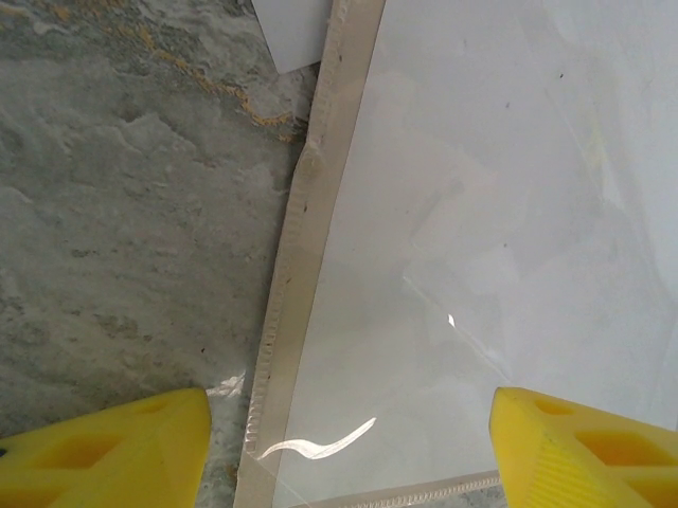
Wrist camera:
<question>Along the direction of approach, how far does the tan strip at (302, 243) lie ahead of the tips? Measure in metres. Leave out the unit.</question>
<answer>0.02</answer>
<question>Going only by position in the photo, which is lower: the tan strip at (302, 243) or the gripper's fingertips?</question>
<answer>the gripper's fingertips</answer>
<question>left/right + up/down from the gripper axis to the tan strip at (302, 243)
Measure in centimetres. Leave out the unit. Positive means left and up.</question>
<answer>(1, 3)</answer>
